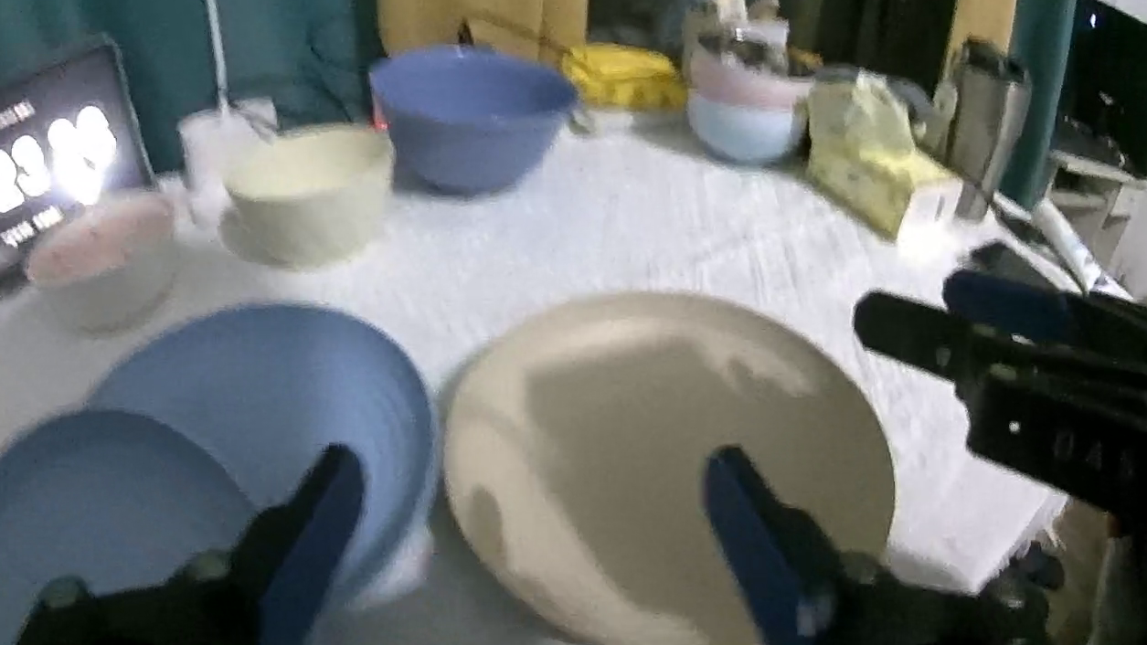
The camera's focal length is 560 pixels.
1. Is the big blue bowl at (495, 127) too wide to fit between the fingers when they open to 30 cm? Reply YES or NO.
NO
2. Looking through the camera, how would the larger blue plate at (261, 386) have to move, left/right, up/down and forward/back, to end up at the small pink-lined bowl at (84, 288)? Give it in centimetres. Round it.
left 12 cm / up 5 cm / back 1 cm
3. The big blue bowl at (495, 127) doesn't move. Which way, right or left, does the small pink-lined bowl at (84, 288) need to travel in the image to reach it?
right
